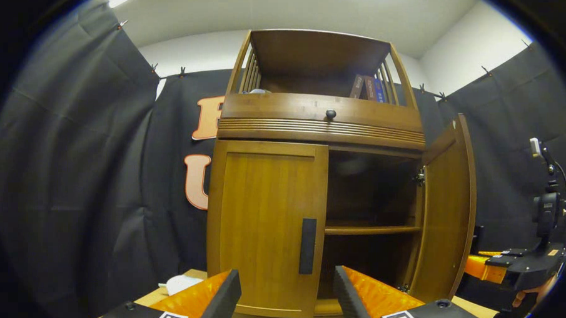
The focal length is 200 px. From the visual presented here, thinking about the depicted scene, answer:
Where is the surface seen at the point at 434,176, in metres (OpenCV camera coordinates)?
(0.389, 0.038, 0.406)

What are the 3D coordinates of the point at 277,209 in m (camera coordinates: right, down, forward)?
(-0.012, 0.133, 0.450)

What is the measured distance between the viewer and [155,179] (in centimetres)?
94.8

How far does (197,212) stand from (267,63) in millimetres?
935

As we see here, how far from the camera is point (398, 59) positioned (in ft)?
1.929

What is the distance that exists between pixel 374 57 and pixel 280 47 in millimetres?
432

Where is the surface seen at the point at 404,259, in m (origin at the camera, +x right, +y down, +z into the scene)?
(0.367, 0.329, 0.442)

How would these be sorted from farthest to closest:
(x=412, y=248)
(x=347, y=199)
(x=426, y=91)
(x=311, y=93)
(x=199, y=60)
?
(x=199, y=60), (x=426, y=91), (x=311, y=93), (x=347, y=199), (x=412, y=248)

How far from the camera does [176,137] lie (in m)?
1.045

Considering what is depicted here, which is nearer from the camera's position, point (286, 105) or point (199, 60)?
point (286, 105)

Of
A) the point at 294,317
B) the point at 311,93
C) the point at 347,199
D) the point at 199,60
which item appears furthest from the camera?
the point at 199,60

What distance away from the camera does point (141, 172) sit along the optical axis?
890 millimetres

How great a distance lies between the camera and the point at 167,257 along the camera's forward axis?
2.780 ft

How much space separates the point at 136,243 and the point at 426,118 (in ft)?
6.350

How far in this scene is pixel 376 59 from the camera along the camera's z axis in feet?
2.493

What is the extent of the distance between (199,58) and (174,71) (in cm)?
36.7

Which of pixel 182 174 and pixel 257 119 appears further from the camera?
pixel 182 174

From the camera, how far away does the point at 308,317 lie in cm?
36.9

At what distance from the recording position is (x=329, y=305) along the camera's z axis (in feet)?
1.404

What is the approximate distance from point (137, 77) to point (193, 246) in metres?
1.153

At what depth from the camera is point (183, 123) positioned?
1063 millimetres

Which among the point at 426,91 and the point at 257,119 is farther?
the point at 426,91

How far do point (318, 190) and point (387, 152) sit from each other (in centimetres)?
22.2
